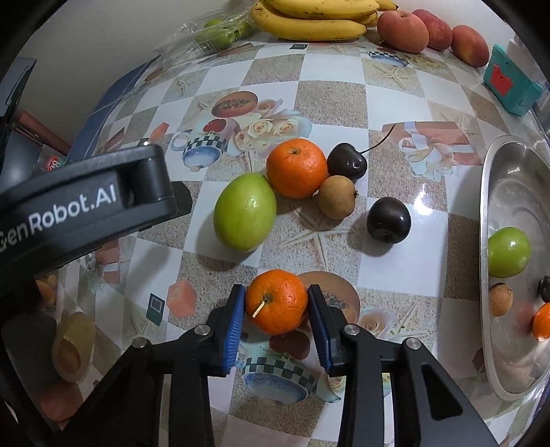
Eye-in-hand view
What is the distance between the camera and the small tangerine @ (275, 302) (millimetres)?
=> 106 millimetres
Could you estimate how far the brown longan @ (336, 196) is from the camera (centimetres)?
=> 11.8 centimetres
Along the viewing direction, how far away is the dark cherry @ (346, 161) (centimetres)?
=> 12.5 centimetres
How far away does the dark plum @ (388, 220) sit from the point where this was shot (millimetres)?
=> 109 millimetres
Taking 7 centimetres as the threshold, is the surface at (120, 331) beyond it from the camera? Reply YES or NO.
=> YES
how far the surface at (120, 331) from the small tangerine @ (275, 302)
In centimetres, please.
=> 18.6 centimetres
